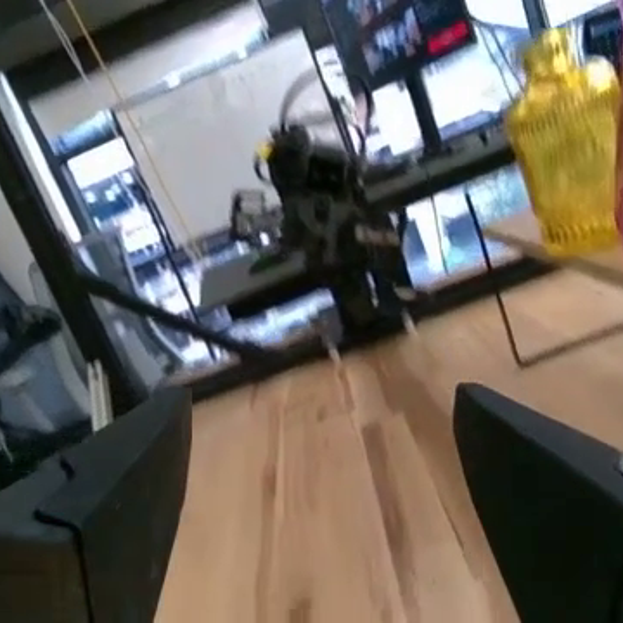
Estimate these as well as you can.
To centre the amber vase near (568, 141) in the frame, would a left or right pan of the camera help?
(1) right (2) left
(1) right
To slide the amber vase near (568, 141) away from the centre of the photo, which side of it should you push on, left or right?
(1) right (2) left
(2) left
